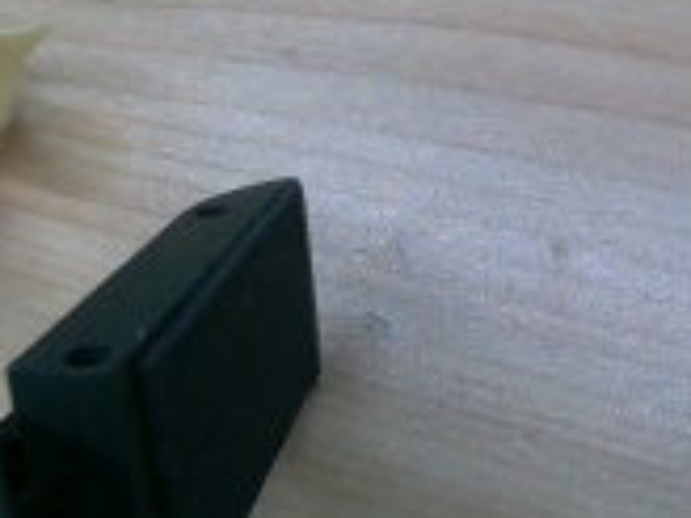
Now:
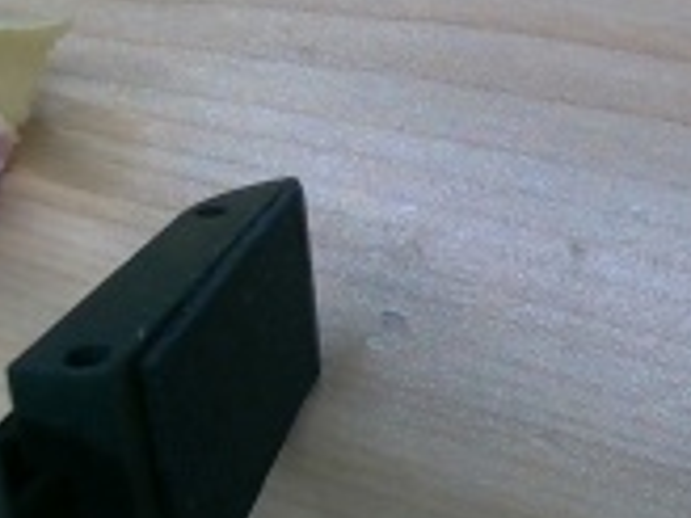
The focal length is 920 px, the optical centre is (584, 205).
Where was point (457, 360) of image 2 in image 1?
[439, 361]
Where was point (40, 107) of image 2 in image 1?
[19, 113]
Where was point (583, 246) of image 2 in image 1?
[565, 246]
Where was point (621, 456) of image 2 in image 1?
[604, 456]
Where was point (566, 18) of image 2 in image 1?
[547, 19]
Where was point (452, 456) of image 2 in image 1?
[435, 458]
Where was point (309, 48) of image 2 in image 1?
[290, 51]
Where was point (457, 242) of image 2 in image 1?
[439, 243]
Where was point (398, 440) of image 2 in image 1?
[380, 442]
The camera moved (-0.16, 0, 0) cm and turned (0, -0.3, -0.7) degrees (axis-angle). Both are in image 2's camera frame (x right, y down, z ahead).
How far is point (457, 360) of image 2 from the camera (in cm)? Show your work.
In image 1: (439, 361)
Lens distortion: small
Without the rotation = (439, 361) rotated by (0, 0.3, 0.7) degrees = (442, 359)
Disparity in x = 442 − 457 = -15 px
Pixels from centre = 442 − 584 = -142 px
Depth = (focal length × move right − pixels from centre × move ahead) ÷ disparity = (920 × (-0.16) − (-142) × 0) ÷ (-15) = (-147.2 − 0) ÷ (-15) = -147.2 ÷ (-15) = 9.8 cm
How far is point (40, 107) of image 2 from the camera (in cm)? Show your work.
In image 1: (19, 113)
Lens distortion: small
Without the rotation = (19, 113) rotated by (0, 0.3, 0.7) degrees = (27, 106)
Disparity in x = 27 − 40 = -13 px
Pixels from centre = 27 − 584 = -557 px
Depth = (focal length × move right − pixels from centre × move ahead) ÷ disparity = (920 × (-0.16) − (-557) × 0) ÷ (-13) = (-147.2 − 0) ÷ (-13) = -147.2 ÷ (-13) = 11.3 cm
